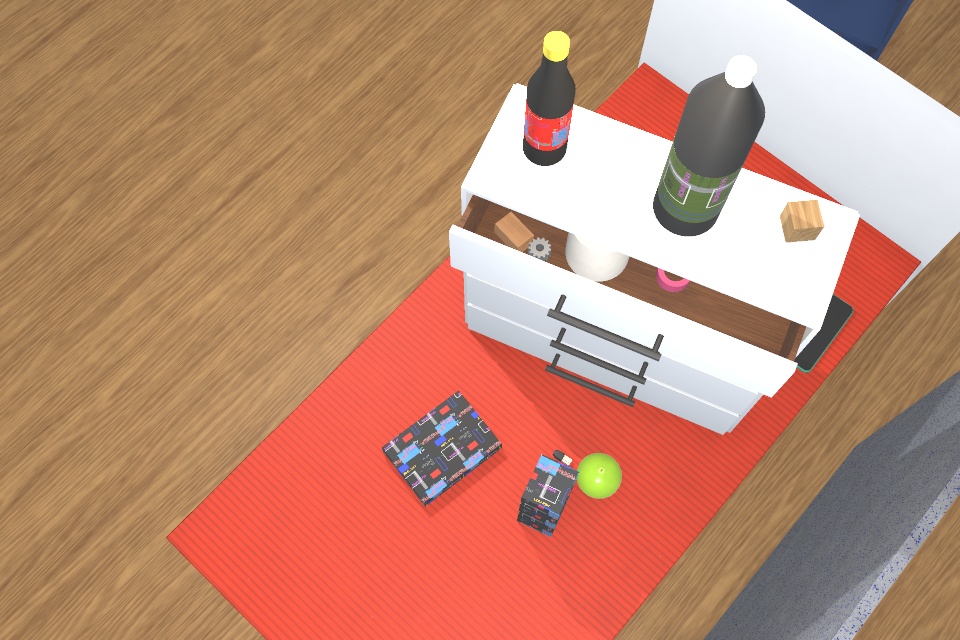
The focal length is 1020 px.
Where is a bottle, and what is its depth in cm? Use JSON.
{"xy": [549, 104], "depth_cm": 124.4}
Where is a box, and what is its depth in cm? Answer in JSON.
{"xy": [442, 448], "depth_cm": 171.5}
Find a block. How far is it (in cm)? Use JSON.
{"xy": [801, 221], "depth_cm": 130.4}
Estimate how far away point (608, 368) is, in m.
1.60
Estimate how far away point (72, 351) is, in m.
2.74
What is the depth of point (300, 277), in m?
2.82
